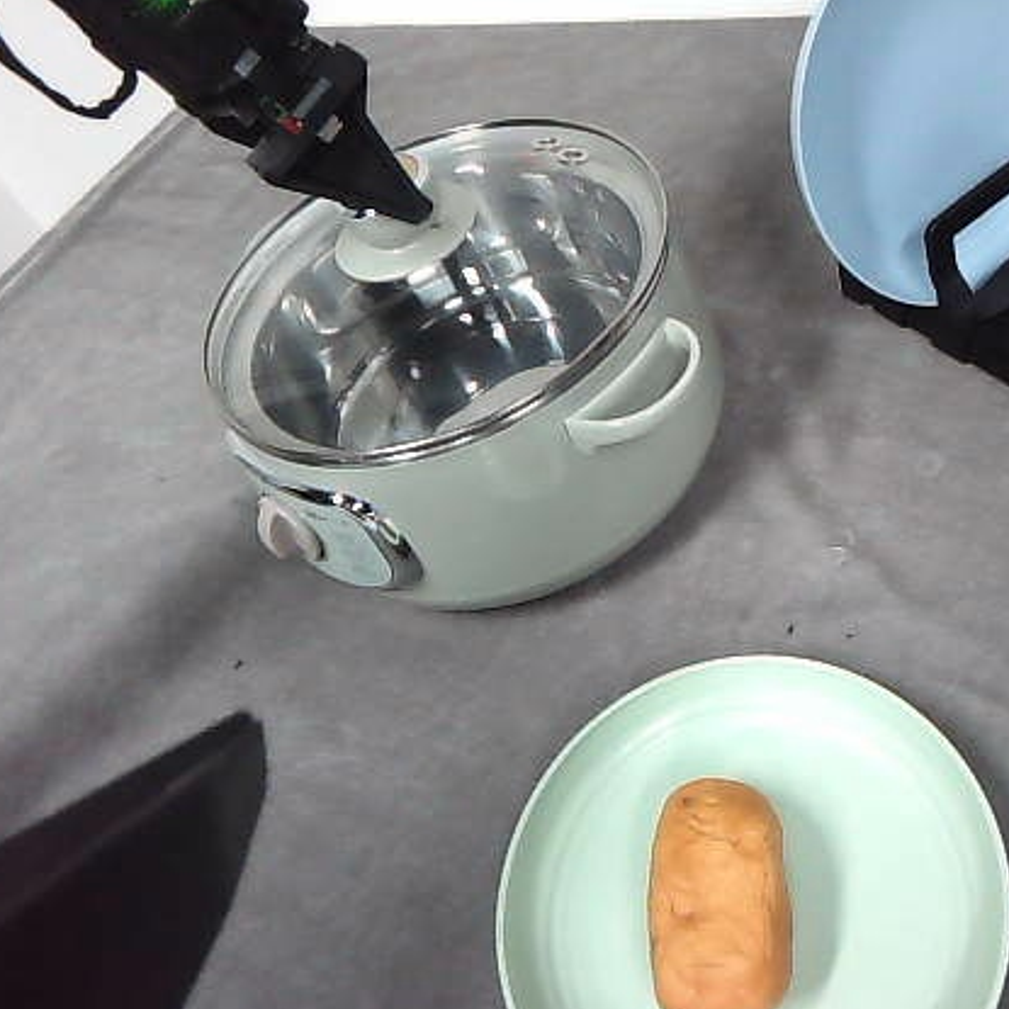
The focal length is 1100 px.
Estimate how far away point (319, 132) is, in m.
0.45
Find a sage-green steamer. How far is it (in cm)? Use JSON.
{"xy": [509, 511], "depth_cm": 49.2}
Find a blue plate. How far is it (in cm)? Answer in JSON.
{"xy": [944, 98], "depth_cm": 58.3}
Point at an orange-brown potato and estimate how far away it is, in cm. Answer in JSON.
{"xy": [723, 903], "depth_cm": 39.5}
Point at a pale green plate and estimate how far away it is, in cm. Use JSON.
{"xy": [895, 825], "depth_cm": 43.9}
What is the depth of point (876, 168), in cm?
57.9
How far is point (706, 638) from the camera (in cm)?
53.0
